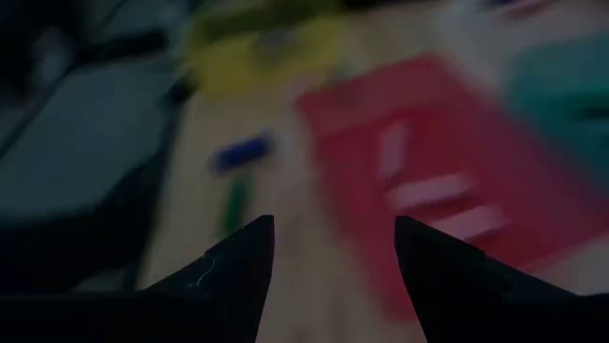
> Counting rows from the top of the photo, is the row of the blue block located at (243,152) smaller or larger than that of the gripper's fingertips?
Smaller.
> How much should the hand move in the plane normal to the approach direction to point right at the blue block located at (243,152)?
Left: 9 cm and down: 6 cm.
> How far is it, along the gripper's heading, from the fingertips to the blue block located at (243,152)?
27 cm.
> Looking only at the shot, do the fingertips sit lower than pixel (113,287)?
No.
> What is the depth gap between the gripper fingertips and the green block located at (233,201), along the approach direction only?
22 cm.
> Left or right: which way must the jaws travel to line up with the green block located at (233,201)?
Left.
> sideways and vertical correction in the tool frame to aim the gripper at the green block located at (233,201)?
Left: 9 cm and down: 10 cm.
